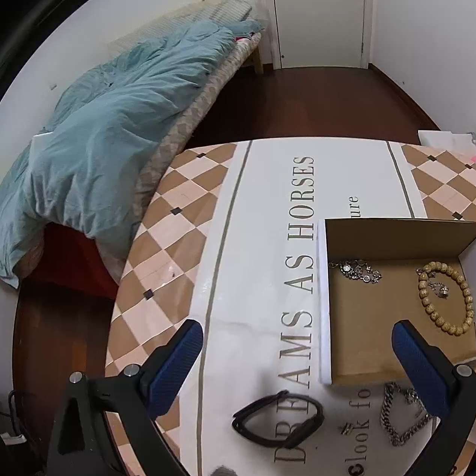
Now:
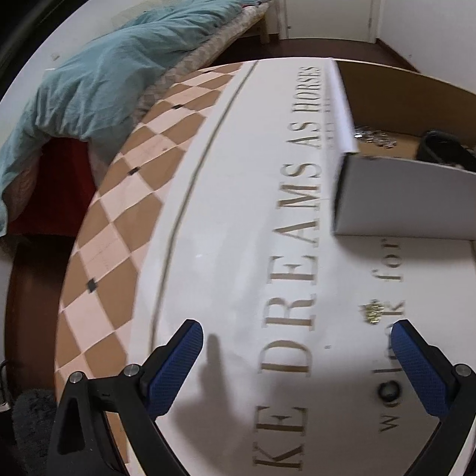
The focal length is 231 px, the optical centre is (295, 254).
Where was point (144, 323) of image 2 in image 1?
[191, 430]
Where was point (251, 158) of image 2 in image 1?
[254, 303]
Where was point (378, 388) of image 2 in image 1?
[348, 467]
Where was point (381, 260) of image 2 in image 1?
[355, 393]
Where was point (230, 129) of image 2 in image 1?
[231, 261]
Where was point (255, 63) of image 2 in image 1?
[249, 144]
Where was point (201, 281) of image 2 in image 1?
[229, 408]
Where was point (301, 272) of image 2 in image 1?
[298, 405]
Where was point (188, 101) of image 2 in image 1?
[186, 205]
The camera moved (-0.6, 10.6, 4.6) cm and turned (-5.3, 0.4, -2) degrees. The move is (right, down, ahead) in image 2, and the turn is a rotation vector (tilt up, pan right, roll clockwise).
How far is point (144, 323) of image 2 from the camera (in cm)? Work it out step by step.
In image 1: (191, 430)
Lens distortion: too large to triangulate
Depth ≈ 12.7 cm
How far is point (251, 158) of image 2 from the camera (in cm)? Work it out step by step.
In image 1: (254, 303)
Lens distortion: too large to triangulate
Depth ≈ 17.8 cm
